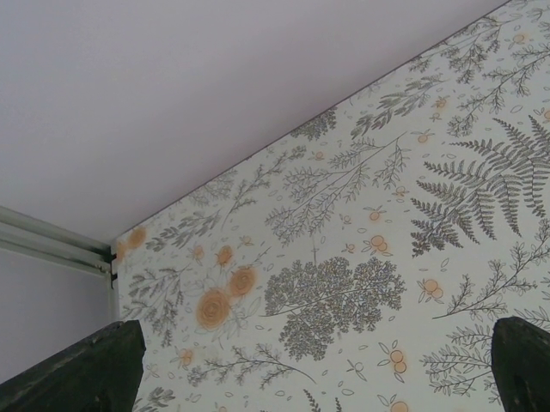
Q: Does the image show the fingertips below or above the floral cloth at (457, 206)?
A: below
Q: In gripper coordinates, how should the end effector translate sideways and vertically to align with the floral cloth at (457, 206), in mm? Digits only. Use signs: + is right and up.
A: (121, -62)
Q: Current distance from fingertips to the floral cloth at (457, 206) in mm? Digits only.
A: 252
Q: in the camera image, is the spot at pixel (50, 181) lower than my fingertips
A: no
